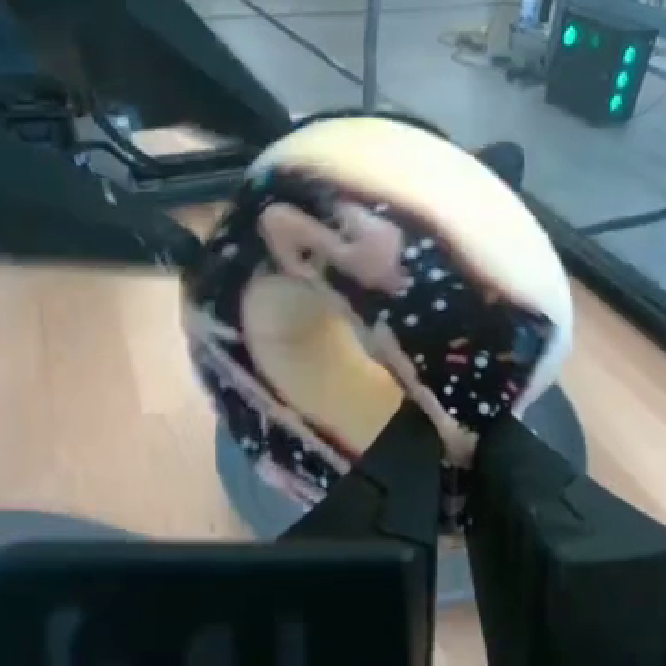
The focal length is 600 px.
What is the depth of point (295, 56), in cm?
371.4
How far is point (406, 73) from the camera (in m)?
4.04
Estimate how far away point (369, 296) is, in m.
0.09
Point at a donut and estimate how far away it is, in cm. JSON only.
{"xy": [378, 296], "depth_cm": 8.7}
